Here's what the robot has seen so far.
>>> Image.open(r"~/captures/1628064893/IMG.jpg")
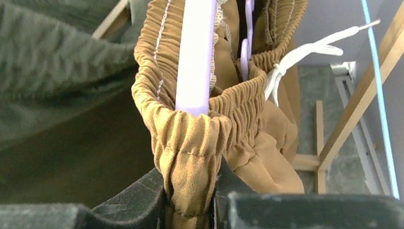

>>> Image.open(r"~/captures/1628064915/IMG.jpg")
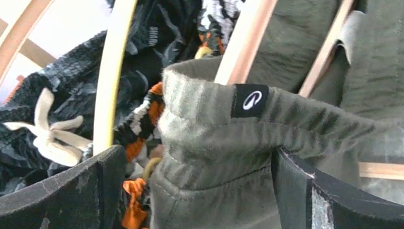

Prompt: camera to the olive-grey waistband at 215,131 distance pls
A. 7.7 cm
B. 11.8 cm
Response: B

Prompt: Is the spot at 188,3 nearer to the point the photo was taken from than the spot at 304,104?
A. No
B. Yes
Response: A

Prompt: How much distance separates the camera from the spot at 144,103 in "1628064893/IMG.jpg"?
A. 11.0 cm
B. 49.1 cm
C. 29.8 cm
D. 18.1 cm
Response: A

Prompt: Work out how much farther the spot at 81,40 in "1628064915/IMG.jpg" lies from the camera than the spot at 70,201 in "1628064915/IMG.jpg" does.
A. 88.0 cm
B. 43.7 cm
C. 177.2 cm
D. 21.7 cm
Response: B

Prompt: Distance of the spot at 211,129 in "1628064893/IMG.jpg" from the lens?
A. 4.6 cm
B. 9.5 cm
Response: B

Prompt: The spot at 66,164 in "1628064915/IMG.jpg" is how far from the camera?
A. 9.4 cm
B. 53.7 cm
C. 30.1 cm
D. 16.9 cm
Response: C

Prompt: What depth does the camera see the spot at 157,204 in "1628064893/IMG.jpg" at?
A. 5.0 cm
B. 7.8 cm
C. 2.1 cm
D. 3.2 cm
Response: B

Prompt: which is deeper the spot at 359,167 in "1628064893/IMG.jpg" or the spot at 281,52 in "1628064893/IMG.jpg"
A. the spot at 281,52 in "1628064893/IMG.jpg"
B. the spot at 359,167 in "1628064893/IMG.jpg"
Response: B

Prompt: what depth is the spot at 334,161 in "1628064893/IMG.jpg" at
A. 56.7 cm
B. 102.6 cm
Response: A

